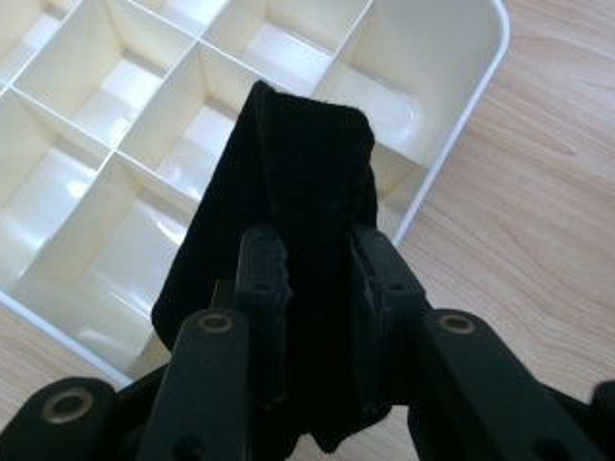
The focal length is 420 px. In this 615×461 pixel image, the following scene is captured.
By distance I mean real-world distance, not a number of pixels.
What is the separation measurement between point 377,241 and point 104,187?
135 mm

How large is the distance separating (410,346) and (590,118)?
24.6 centimetres

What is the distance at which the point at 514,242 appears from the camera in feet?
0.763

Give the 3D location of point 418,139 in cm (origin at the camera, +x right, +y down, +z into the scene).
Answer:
(6.0, -5.0, 23.3)

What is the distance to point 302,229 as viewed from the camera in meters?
0.096

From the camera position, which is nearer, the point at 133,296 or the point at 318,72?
the point at 133,296

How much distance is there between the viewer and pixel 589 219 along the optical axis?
240mm

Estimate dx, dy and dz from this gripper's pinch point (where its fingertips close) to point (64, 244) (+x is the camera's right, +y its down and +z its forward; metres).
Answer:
(-0.105, 0.000, 0.059)

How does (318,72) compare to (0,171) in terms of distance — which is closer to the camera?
(0,171)

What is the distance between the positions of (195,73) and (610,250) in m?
0.237

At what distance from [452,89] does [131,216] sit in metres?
0.174

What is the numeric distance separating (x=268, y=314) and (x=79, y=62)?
0.646 ft

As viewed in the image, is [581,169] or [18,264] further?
[581,169]

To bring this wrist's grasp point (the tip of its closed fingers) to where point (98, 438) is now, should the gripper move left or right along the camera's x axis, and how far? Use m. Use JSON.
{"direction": "left", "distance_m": 0.025}

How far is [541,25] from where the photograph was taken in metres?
0.265

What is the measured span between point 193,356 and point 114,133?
198 mm

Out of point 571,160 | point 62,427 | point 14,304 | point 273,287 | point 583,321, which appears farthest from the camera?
point 571,160

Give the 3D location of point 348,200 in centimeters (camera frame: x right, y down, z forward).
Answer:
(0.9, -0.7, 9.6)

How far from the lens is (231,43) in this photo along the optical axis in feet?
0.718

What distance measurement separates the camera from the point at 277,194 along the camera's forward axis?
9.6 cm

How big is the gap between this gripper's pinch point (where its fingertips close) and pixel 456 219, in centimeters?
14.4

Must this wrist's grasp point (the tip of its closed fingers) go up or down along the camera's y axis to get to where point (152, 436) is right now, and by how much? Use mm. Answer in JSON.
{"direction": "down", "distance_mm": 18}

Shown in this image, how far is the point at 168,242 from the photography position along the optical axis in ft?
0.694

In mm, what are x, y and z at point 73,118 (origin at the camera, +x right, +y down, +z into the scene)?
(-130, -62, 221)

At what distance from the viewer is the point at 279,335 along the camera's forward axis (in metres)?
0.076

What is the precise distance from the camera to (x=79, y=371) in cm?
19.5

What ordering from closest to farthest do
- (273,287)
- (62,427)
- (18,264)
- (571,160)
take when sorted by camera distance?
(62,427)
(273,287)
(18,264)
(571,160)
